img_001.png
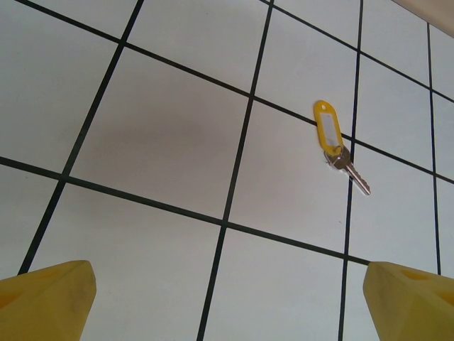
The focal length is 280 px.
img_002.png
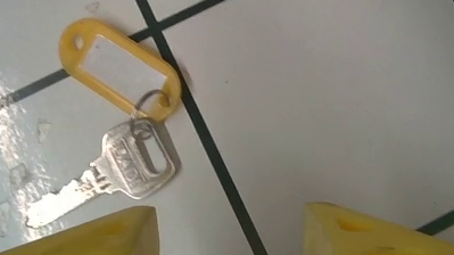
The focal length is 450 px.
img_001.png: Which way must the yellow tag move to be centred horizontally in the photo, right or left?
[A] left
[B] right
[A]
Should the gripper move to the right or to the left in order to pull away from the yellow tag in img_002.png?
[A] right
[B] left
[A]
